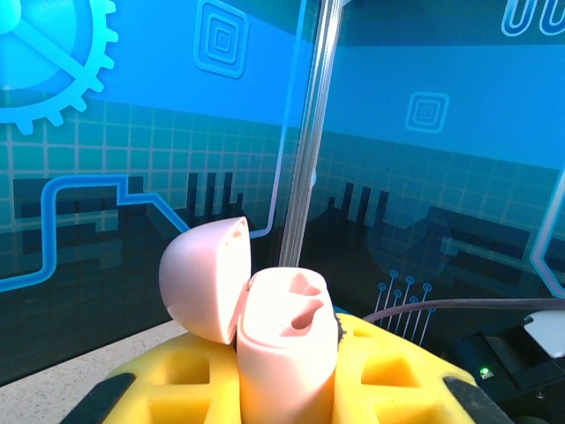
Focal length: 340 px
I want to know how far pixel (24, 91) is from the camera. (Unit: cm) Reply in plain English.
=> From the lens, pixel (24, 91) is about 41.3 cm away.
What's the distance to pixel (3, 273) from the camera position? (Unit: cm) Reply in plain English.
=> The z-distance from the camera to pixel (3, 273) is 44.5 cm.
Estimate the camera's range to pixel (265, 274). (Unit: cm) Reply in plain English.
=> Looking through the camera, pixel (265, 274) is about 9.2 cm away.
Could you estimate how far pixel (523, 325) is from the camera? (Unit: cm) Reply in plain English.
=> In this image, the depth of pixel (523, 325) is roughly 22.6 cm.
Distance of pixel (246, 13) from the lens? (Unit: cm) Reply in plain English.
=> Pixel (246, 13) sits 62.6 cm from the camera.
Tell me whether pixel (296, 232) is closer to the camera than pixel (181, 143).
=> No.
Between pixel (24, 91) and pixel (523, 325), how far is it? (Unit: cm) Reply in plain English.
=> The distance from pixel (523, 325) to pixel (24, 91) is 55.6 cm.
